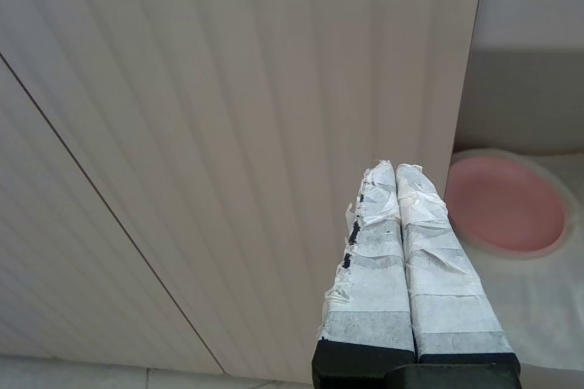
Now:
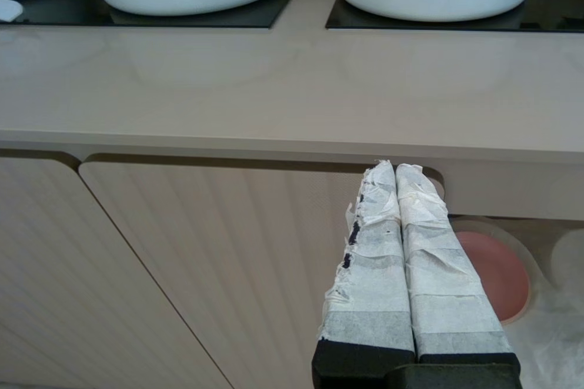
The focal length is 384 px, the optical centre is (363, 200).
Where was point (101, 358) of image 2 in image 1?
[57, 317]
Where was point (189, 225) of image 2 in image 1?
[123, 85]
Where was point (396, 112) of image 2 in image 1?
out of view
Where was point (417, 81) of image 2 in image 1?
out of view
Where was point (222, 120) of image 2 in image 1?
out of view
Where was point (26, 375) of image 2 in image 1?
out of view
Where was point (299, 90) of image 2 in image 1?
out of view
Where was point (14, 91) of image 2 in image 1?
out of view
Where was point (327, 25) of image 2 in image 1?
out of view
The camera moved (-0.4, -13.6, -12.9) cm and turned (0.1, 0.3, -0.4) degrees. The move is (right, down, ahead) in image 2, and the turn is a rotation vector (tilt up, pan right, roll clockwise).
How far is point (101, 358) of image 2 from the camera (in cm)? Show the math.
Match in image 1: (57, 317)
Lens distortion: small
Corrected for the turn = (57, 317) rotated by (-0.1, -0.3, 0.4) degrees = (53, 316)
Shift in x = 53 − 101 = -48 px
Pixels from centre = 53 − 363 = -310 px
Depth = (focal length × move right − pixels from centre × move ahead) ÷ shift = (384 × (-0.4) − (-310) × (-12.9)) ÷ (-48) = (-153.6 − 3999) ÷ (-48) = -4152.6 ÷ (-48) = 86.5 cm
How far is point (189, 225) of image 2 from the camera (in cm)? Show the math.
Match in image 1: (123, 85)
Lens distortion: small
Corrected for the turn = (123, 85) rotated by (-0.1, -0.3, 0.4) degrees = (121, 84)
Shift in y = 84 − 225 = -141 px
Pixels from centre = 84 − 200 = -116 px
Depth = (focal length × move down − pixels from centre × move ahead) ÷ shift = (384 × (-13.6) − (-116) × (-12.9)) ÷ (-141) = (-5222.4 − 1496.4) ÷ (-141) = -6718.8 ÷ (-141) = 47.7 cm
